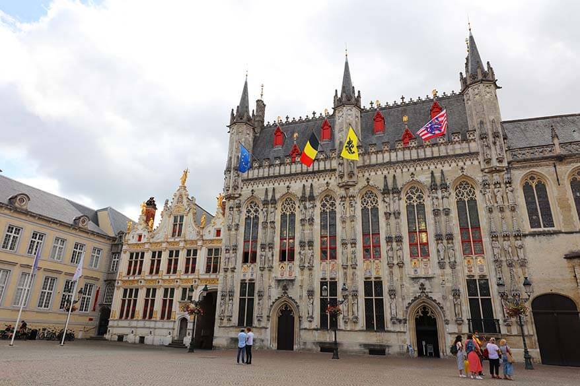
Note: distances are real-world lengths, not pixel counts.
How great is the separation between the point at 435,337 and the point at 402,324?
2731mm

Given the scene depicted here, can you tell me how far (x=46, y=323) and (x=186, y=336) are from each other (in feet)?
46.3

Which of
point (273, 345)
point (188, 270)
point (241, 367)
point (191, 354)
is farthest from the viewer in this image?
point (188, 270)

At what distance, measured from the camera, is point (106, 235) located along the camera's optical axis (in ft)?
138

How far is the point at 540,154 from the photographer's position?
2689 cm

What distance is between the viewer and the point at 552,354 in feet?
75.4

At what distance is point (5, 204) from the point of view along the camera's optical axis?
32906mm

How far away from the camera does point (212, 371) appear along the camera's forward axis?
47.2 ft

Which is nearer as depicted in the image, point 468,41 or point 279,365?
point 279,365

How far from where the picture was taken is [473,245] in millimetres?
26359

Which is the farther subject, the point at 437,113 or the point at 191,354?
the point at 437,113

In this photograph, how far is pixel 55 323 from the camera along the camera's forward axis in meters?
35.8

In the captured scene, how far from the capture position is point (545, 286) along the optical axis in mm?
24094

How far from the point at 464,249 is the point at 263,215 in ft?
53.5

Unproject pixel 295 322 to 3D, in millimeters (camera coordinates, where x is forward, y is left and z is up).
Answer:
(28656, -442, -10251)

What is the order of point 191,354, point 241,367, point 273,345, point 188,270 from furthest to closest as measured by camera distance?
1. point 188,270
2. point 273,345
3. point 191,354
4. point 241,367

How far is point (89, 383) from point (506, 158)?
95.1 feet

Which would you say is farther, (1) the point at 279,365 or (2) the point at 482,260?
(2) the point at 482,260

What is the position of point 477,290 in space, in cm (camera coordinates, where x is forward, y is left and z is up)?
(2523, -1304, -678)

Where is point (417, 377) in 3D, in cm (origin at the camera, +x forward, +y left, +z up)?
(1468, -516, -744)

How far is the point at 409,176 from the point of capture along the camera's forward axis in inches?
1156

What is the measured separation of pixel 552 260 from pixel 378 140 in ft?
51.6

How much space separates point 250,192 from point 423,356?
63.4 feet
